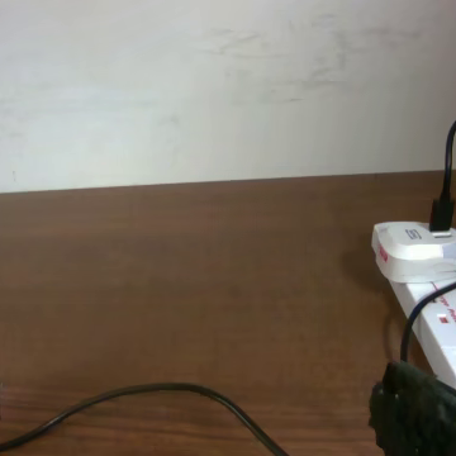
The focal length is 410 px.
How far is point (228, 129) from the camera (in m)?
0.593
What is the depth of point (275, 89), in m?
0.560
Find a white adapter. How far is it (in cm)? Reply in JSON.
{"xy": [422, 255], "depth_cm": 32.8}
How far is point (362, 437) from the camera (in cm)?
25.4
